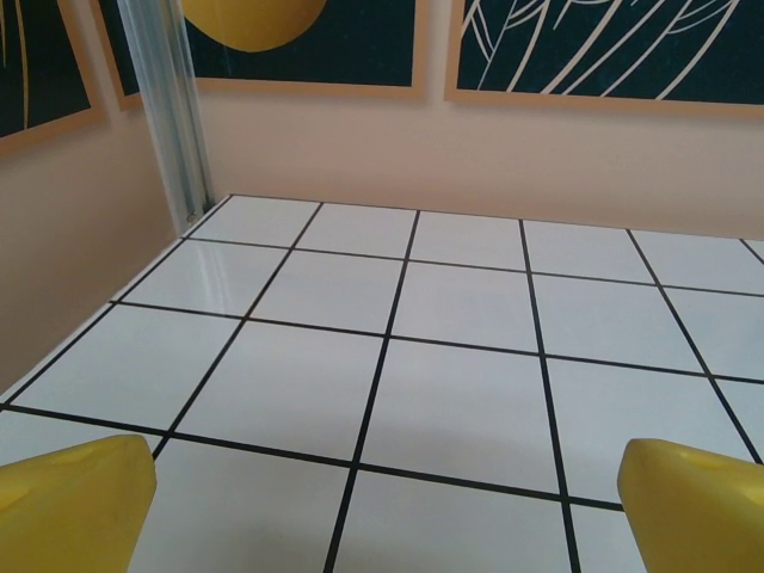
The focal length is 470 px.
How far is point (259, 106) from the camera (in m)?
0.47
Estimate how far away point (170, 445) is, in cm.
23.9
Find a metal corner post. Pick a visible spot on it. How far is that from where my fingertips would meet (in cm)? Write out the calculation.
Where the fingertips would meet: pixel (386, 461), depth: about 9.4 cm
Metal corner post: pixel (173, 109), depth: about 46.1 cm
Forward = object depth - fingertip depth = 46.1 - 9.4 = 36.7 cm
Right of the fingertips: about -20.4 cm
Down from the fingertips: about -21.1 cm
Straight-line distance = sqrt(forward^2 + right^2 + down^2) = sqrt(36.7^2 + (-20.4)^2 + (-21.1)^2) = 47.0 cm
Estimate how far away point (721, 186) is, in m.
0.43
